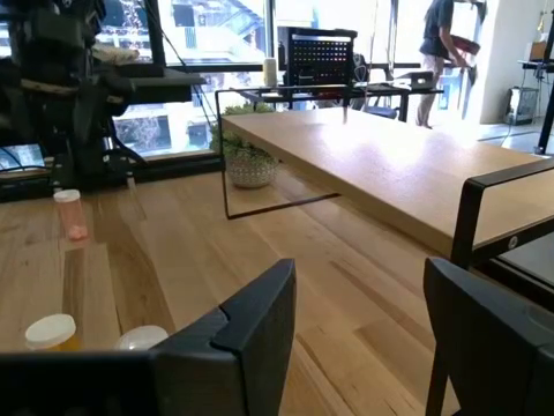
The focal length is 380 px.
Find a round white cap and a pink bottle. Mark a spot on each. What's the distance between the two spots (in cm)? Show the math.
Round white cap: at (147, 335), depth ≈ 24.6 cm
Pink bottle: at (77, 231), depth ≈ 48.2 cm
Gap across the image ≈ 21.4 cm
Depth gap = 48.2 - 24.6 = 23.6 cm
Total distance = sqrt(gap across the image^2 + depth gap^2) = sqrt(21.4^2 + 23.6^2) = 31.9 cm
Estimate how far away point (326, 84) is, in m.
2.535
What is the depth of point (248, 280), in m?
0.408
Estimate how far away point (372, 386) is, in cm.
28.4
